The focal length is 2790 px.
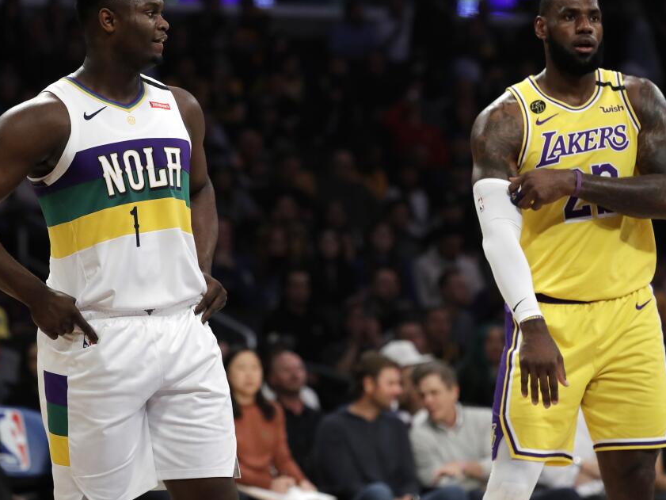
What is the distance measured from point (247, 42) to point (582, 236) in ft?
60.3

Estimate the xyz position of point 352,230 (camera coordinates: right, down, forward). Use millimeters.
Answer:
(179, -172, 25249)

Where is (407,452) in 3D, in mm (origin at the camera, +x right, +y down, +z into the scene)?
(432, 1172, 16176)

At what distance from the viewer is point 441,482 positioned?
16.3 m

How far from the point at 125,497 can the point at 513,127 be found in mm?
2191

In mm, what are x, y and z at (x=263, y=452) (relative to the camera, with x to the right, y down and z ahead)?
(-398, 1158, 15929)

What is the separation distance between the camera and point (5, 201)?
22635mm

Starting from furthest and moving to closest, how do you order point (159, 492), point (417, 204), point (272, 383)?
point (417, 204)
point (272, 383)
point (159, 492)

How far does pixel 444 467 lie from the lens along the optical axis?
16.1 meters

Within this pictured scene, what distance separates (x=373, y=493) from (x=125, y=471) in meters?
7.14

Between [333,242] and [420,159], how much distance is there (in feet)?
13.0

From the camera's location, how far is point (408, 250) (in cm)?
2481

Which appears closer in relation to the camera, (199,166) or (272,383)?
(199,166)

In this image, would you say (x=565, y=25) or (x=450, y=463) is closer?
(x=565, y=25)

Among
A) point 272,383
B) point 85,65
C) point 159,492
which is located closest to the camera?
point 85,65

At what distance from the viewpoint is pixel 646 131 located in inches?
385

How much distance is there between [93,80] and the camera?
333 inches

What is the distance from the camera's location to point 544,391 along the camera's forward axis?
909 cm

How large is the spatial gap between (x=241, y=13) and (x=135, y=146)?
20465mm

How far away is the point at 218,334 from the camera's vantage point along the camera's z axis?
2177 cm

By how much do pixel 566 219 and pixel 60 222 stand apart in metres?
2.16

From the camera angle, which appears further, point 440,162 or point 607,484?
point 440,162

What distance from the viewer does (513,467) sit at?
936cm
